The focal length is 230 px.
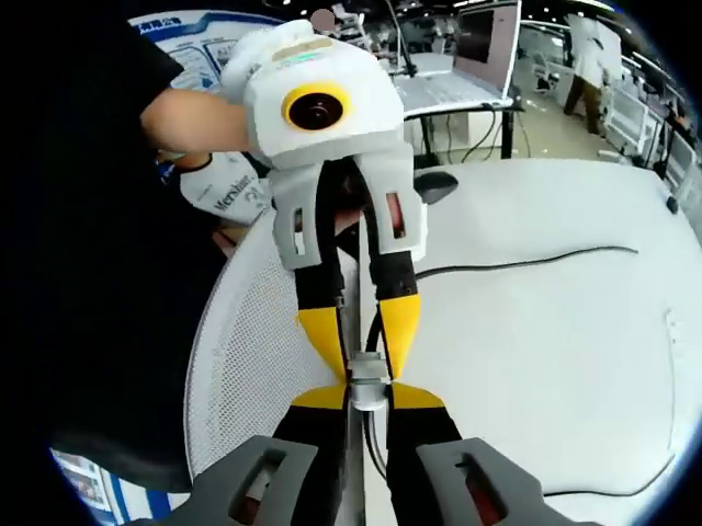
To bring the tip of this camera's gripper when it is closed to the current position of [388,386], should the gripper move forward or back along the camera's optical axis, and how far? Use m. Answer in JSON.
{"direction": "back", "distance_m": 0.019}

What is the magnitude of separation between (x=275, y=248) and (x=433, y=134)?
208.9cm

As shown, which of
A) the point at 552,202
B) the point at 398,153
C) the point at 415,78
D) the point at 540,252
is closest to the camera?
the point at 398,153

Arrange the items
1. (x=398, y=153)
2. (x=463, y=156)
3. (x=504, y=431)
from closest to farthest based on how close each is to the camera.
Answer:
(x=398, y=153)
(x=504, y=431)
(x=463, y=156)

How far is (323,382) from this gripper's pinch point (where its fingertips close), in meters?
0.169

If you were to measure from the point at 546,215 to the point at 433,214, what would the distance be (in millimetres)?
218

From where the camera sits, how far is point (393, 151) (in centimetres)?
11.1

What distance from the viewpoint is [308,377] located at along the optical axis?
0.258 metres

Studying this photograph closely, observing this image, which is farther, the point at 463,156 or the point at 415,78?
the point at 463,156

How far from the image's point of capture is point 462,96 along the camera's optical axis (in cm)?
32.4

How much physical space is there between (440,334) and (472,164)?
375 mm

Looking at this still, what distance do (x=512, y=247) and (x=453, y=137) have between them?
6.251 ft

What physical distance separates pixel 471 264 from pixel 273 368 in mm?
291

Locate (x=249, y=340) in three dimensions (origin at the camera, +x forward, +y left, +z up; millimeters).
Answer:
(221, 119, -73)

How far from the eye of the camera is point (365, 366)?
11.3cm

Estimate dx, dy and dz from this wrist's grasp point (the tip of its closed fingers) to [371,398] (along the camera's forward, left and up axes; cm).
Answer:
(-1.8, -0.1, -0.4)

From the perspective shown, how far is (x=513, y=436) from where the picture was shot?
0.560 feet

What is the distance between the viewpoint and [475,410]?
20.6 cm

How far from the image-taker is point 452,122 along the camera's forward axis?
1.662 metres

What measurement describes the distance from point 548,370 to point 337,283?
28.0cm

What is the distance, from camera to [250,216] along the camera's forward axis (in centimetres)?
66.6

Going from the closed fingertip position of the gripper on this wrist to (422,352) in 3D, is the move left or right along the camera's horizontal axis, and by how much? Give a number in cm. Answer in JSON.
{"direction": "right", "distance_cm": 7.1}

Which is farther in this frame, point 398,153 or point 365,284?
point 365,284

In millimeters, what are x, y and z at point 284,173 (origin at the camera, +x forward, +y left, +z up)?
(117, 43, 55)

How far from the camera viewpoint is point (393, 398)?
0.301ft

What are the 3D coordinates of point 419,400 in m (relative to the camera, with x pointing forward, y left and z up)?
(0.085, -0.025, -0.054)

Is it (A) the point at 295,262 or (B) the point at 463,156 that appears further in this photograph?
(B) the point at 463,156
